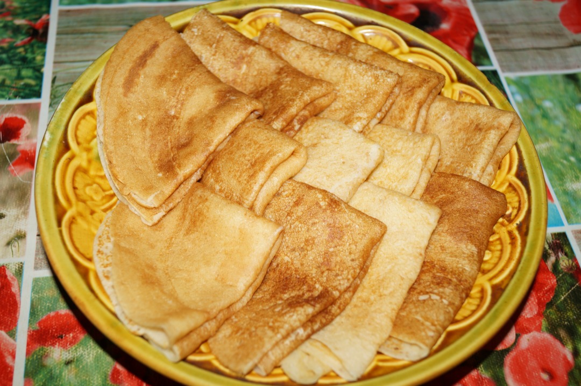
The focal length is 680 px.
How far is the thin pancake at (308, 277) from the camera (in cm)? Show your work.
Edges: (339, 198), (238, 374)
Real size ~ 12.0 cm
Size in the image = sqrt((339 - 238)**2 + (374 - 198)**2) = 203 px
Distance from the camera = focal length * real size / size in the image = 680 * 12.0 / 203 = 40.2 cm
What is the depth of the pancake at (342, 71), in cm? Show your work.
Edges: (257, 40), (390, 94)
Real size ~ 10.5 cm
Size in the image = sqrt((390 - 257)**2 + (94 - 40)**2) = 144 px
Distance from the camera = focal length * real size / size in the image = 680 * 10.5 / 144 = 49.6 cm
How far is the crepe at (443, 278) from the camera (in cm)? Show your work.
Edges: (474, 181), (395, 358)
Real size ~ 12.0 cm
Size in the image = sqrt((474 - 395)**2 + (358 - 181)**2) = 194 px
Distance from the camera = focal length * real size / size in the image = 680 * 12.0 / 194 = 42.1 cm
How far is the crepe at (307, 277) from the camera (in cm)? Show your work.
Edges: (338, 197), (238, 374)
Real size ~ 12.0 cm
Size in the image = sqrt((338 - 238)**2 + (374 - 197)**2) = 203 px
Distance from the camera = focal length * real size / size in the image = 680 * 12.0 / 203 = 40.2 cm
